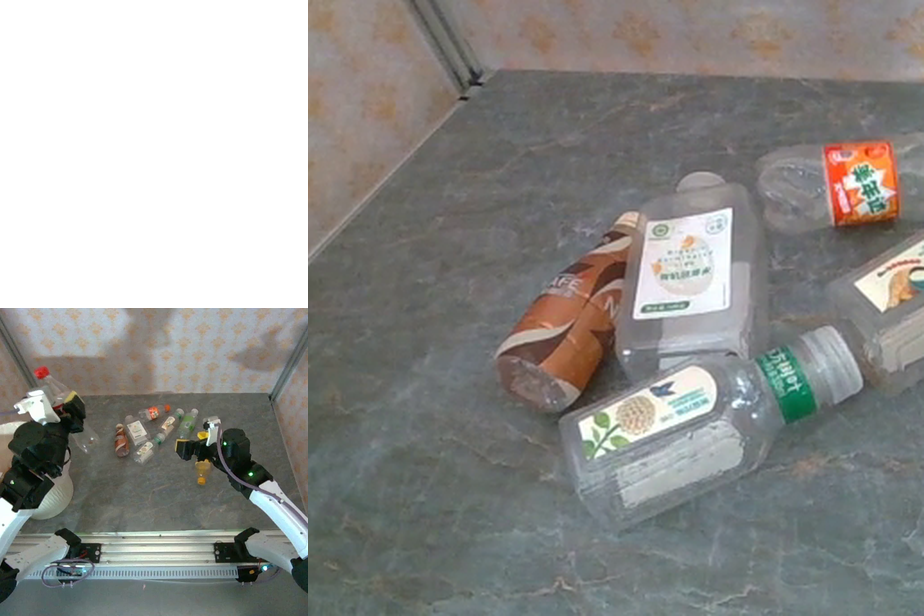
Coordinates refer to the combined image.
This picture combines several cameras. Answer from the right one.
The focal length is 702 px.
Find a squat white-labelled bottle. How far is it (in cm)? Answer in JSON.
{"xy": [687, 275], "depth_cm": 43.8}
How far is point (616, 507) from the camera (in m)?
0.369
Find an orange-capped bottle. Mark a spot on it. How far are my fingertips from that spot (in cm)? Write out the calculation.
Where the fingertips would meet: pixel (621, 529), depth ≈ 9.3 cm
Orange-capped bottle: pixel (880, 181), depth ≈ 44.0 cm
Forward = object depth − fingertip depth = 44.0 − 9.3 = 34.7 cm
Right of the fingertips ≈ 16.5 cm
Down from the fingertips ≈ -8.8 cm
Distance = √(forward² + right² + down²) = √(34.7² + 16.5² + (-8.8)²) = 39.4 cm
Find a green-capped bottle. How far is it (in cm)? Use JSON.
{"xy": [701, 416], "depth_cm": 35.9}
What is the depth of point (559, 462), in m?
0.439
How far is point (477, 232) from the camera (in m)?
0.640
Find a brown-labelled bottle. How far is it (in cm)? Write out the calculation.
Location: (572, 328)
Edge pixels: (519, 398), (629, 251)
Size in pixels = √((629 − 519)² + (398 − 251)²) = 184 px
Physical size ≈ 12.7 cm
Depth = focal length × physical size ÷ size in pixels = 702 × 12.7 ÷ 184 = 48.5 cm
